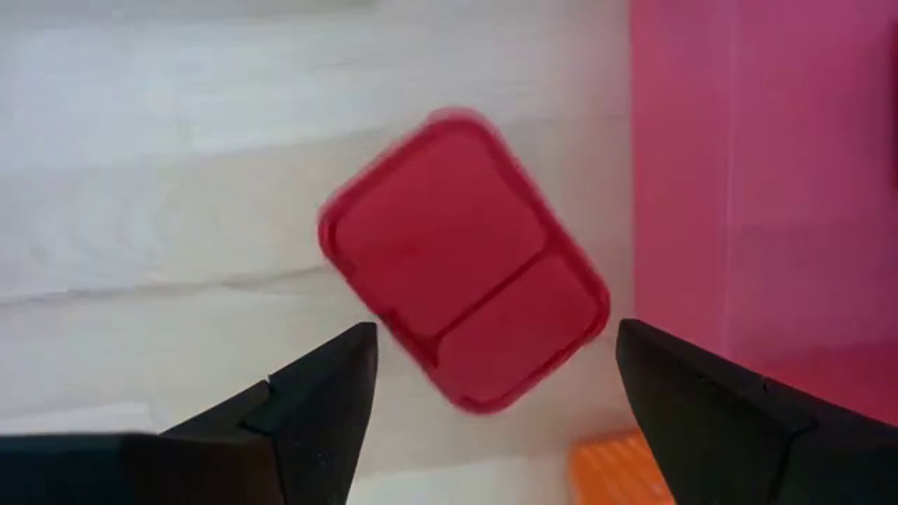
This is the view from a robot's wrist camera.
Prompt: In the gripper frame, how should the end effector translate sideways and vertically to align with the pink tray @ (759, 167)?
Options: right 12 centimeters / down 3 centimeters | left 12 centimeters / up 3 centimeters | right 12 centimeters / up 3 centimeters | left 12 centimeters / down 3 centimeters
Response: right 12 centimeters / up 3 centimeters

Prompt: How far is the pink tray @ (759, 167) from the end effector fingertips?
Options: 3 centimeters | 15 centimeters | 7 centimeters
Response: 15 centimeters

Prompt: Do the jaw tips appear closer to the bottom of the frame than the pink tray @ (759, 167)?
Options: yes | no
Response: yes

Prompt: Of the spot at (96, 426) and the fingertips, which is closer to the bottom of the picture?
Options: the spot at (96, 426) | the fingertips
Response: the spot at (96, 426)

